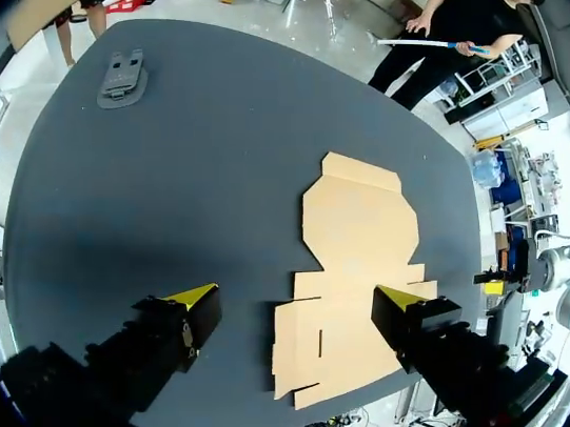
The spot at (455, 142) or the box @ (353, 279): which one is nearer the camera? the box @ (353, 279)
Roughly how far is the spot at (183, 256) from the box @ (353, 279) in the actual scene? 9.2 inches
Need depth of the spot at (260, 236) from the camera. 10.7 inches
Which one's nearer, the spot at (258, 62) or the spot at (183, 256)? the spot at (183, 256)
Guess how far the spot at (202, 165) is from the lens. 10.2 inches
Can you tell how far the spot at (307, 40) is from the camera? 59.6 inches
